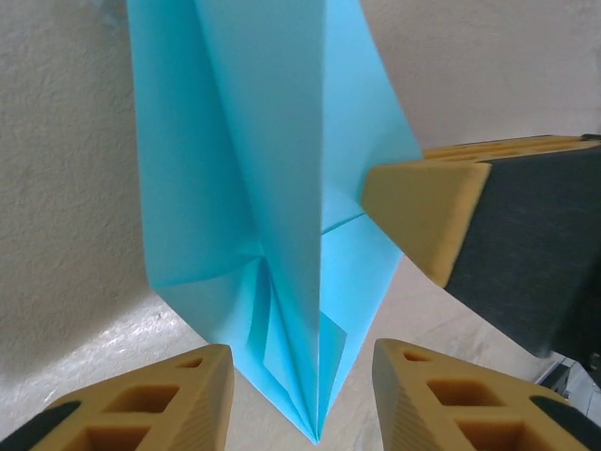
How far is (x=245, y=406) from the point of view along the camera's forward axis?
0.142 meters

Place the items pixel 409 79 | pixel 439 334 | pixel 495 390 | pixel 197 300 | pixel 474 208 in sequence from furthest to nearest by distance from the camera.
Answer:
pixel 439 334
pixel 409 79
pixel 197 300
pixel 474 208
pixel 495 390

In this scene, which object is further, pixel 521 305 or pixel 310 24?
pixel 521 305

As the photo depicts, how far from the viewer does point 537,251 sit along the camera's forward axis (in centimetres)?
9.2

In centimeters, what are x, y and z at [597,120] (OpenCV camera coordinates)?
(27.3, -9.3, 32.9)

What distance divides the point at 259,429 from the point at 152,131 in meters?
0.124

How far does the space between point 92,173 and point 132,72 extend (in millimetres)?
28

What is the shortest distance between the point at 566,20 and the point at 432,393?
290mm

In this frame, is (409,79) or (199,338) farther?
(409,79)

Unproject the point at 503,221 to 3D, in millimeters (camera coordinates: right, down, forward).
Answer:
(53, 0, 92)

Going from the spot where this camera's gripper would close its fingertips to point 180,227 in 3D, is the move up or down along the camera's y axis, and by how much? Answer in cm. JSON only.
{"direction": "up", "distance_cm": 3.3}

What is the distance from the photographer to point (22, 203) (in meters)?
0.085

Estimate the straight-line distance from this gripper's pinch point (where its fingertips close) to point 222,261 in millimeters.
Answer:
39

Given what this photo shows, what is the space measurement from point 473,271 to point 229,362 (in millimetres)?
68

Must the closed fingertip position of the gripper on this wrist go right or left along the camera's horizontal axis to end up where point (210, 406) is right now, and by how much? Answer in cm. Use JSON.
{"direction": "left", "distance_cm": 1.8}

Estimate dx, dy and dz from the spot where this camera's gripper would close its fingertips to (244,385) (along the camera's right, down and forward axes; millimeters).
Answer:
(-21, 28, 46)

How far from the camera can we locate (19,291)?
0.089 metres

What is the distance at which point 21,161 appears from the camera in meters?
0.083

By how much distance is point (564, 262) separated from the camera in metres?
0.091

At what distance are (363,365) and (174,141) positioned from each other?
0.475 feet

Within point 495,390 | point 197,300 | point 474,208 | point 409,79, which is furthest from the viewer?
point 409,79

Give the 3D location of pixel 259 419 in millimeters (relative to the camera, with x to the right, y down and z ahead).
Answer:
(-15, 80, 149)

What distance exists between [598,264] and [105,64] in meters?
0.133

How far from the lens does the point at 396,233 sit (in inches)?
4.36

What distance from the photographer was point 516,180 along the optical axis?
0.089 meters

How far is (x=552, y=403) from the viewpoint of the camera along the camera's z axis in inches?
2.38
